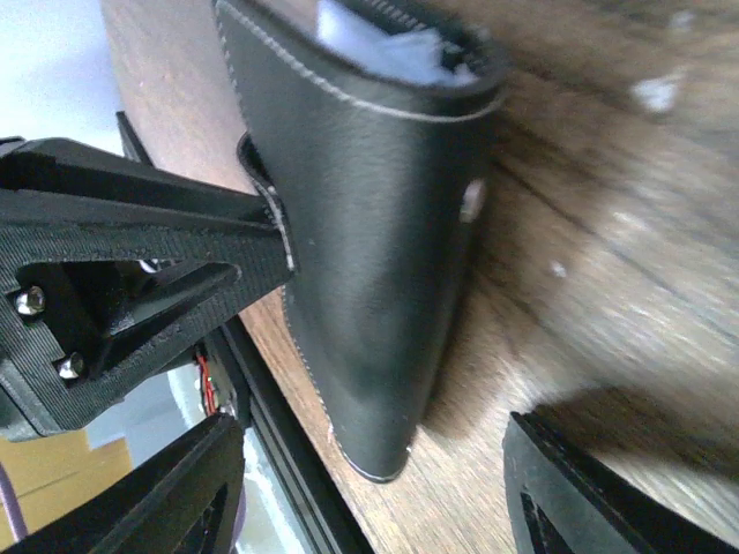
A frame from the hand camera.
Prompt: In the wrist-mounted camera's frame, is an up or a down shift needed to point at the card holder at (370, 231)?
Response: up

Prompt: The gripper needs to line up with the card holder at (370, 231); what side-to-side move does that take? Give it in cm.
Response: left: 0.1 cm

